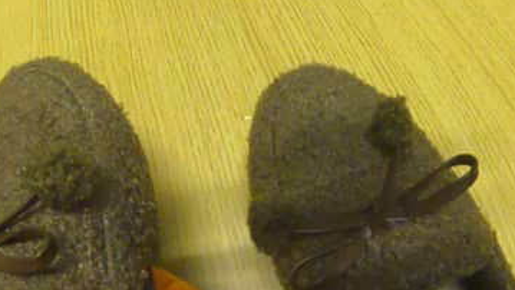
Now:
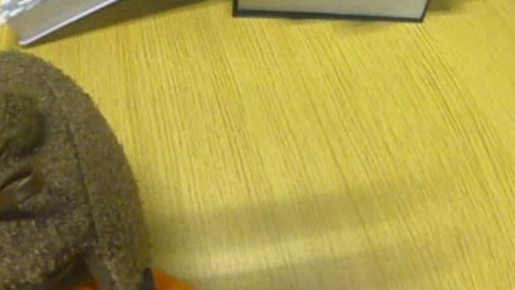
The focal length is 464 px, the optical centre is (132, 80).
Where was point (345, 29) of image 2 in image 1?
out of view
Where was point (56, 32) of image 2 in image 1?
out of view
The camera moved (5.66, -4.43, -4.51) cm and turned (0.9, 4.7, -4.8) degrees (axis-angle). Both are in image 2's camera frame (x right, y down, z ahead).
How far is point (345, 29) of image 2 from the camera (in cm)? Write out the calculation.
Same point in image 1: out of view, so can't triangulate
Depth ~ 33.3 cm
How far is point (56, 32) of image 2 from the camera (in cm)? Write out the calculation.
Same point in image 1: out of view, so can't triangulate
Depth ~ 40.8 cm
